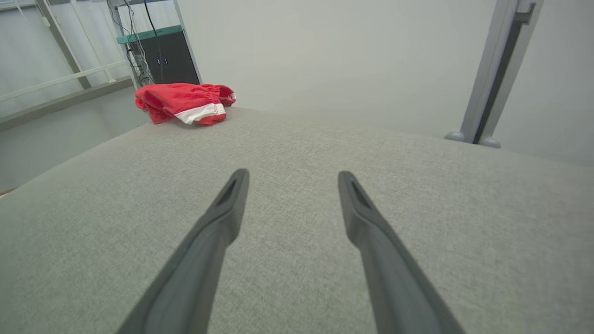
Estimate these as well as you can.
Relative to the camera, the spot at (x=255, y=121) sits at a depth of 42 cm.
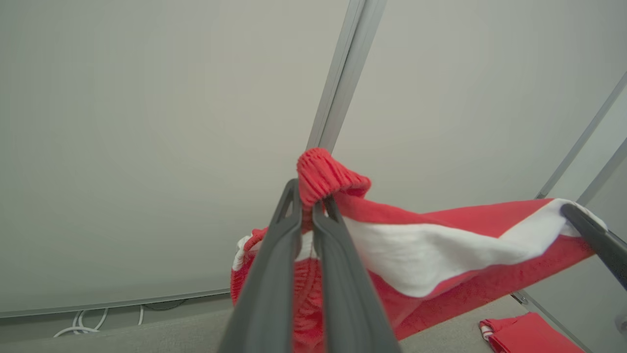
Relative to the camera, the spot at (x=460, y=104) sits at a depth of 61 cm.
